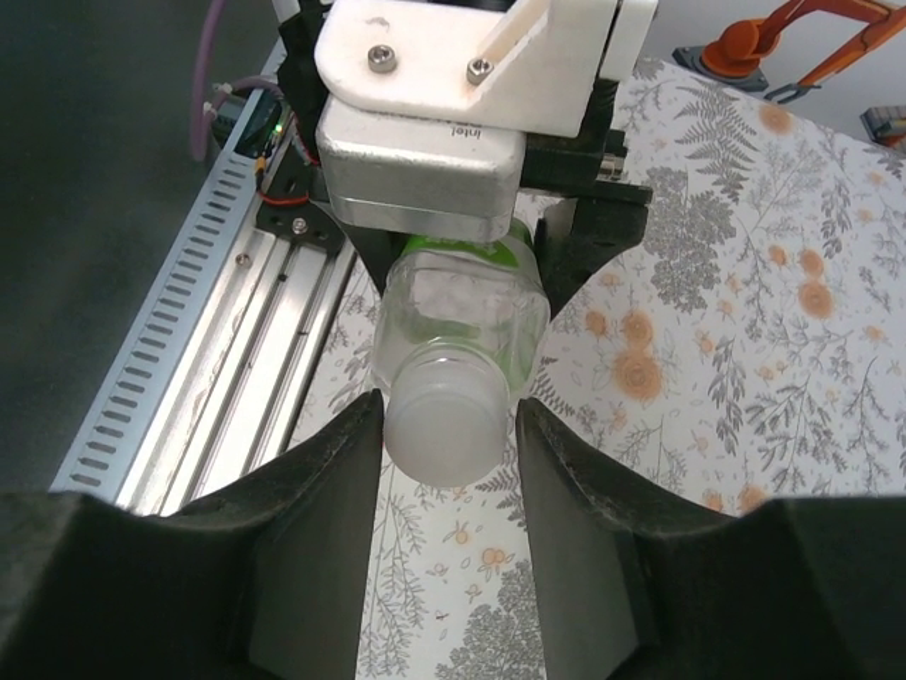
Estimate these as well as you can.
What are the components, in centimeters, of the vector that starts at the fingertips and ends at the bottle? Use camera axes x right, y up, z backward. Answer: 0.4, 2.5, -2.0
